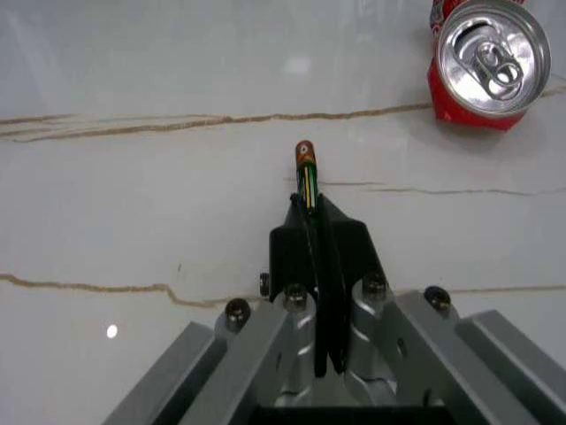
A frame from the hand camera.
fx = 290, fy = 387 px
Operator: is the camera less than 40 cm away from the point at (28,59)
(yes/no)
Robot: yes
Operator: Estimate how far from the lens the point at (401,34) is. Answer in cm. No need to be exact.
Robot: 21 cm
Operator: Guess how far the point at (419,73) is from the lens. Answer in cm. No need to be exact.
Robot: 18 cm
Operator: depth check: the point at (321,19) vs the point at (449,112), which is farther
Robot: the point at (321,19)
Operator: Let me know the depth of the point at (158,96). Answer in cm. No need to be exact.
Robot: 18 cm
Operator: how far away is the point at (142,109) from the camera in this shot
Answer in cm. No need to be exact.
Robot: 18 cm
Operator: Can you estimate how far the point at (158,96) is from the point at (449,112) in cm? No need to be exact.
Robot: 18 cm
